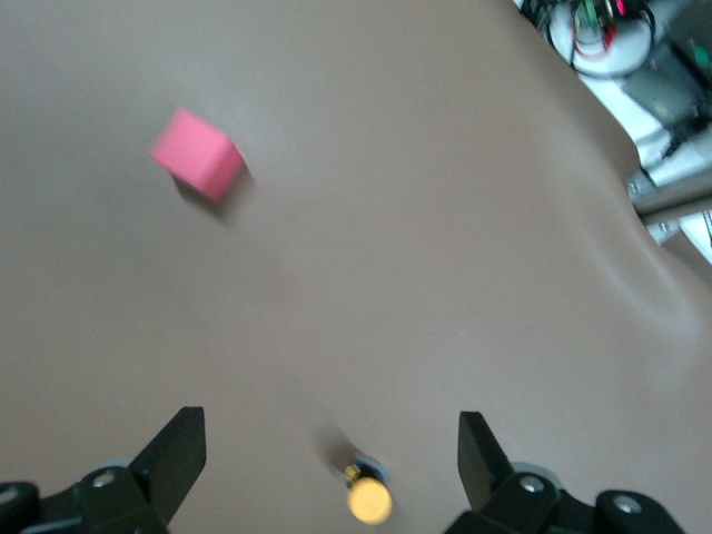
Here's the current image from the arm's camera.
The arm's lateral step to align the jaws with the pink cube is 15.8 cm left.
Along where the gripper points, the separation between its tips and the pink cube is 28.1 cm.
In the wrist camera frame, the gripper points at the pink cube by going up.
